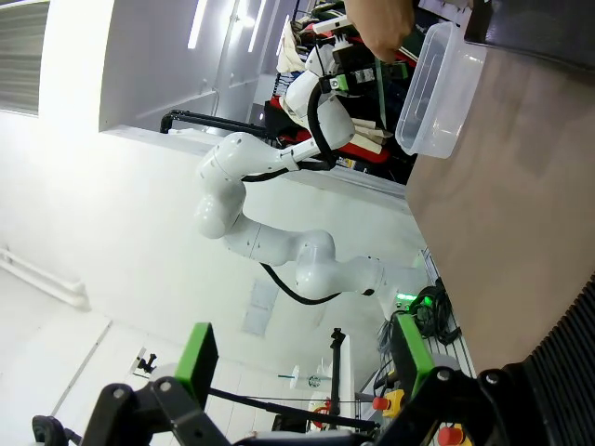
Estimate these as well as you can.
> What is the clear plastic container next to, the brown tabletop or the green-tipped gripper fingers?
The brown tabletop
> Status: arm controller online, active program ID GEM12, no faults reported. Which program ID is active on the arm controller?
GEM12
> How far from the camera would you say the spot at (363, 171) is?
7.8 ft
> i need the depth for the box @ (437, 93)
2.0 ft
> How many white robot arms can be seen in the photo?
There is one white robot arm.
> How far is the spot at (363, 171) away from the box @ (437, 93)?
5.9 ft
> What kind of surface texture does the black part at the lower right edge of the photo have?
Parallel ridges
